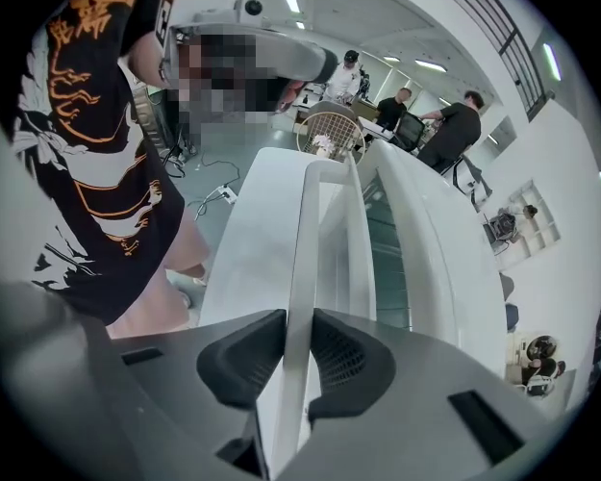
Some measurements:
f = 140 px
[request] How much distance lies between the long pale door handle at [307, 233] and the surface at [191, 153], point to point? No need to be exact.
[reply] 228 centimetres
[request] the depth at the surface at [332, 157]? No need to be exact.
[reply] The surface at [332, 157] sits about 103 centimetres away.
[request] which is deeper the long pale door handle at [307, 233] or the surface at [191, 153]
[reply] It would be the surface at [191, 153].
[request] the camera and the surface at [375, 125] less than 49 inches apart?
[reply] no
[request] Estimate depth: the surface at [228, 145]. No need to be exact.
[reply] Roughly 165 centimetres from the viewpoint.
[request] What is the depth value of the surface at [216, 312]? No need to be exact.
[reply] 26 centimetres or so.
